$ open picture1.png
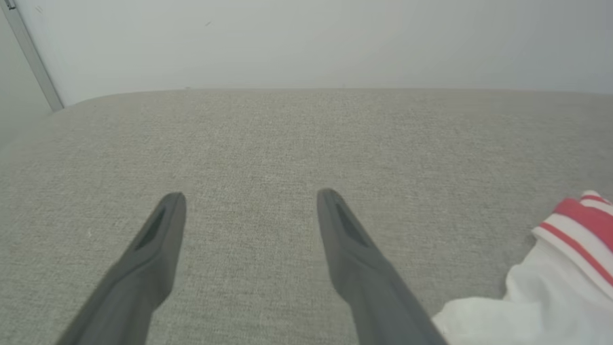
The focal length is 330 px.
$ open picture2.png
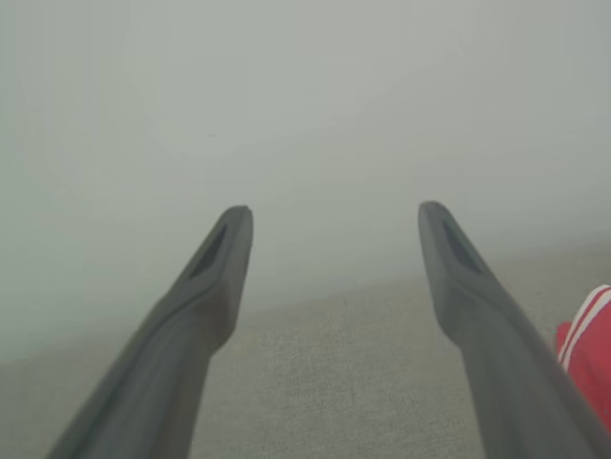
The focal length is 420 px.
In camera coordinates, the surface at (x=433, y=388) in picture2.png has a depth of 0.314 m.
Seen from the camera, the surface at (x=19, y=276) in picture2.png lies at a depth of 0.581 m.
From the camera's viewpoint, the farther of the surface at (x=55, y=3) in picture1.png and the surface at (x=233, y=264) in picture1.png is the surface at (x=55, y=3) in picture1.png.
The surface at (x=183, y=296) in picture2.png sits 0.082 m from the camera.
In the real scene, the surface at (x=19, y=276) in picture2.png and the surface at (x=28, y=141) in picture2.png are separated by 0.184 m, point to point.
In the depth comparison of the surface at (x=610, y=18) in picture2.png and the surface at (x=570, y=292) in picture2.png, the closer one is the surface at (x=570, y=292) in picture2.png.
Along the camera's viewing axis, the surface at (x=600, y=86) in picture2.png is 0.522 m out.
